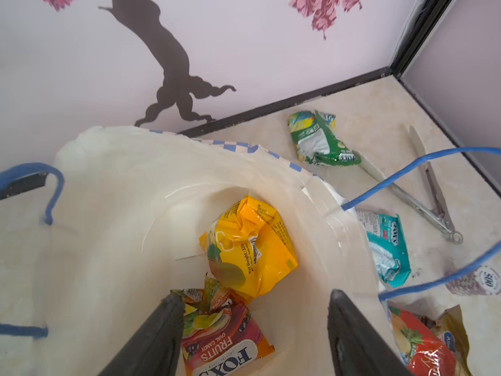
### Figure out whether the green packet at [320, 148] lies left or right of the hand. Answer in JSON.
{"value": "right"}

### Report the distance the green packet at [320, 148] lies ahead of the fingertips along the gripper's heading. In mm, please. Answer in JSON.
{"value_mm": 398}

